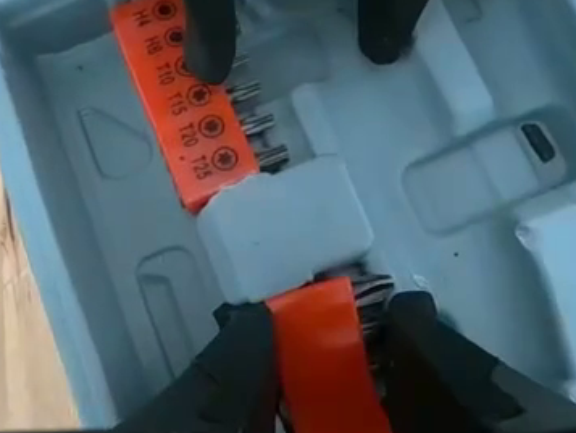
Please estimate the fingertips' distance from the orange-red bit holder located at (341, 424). approx. 2.8 cm
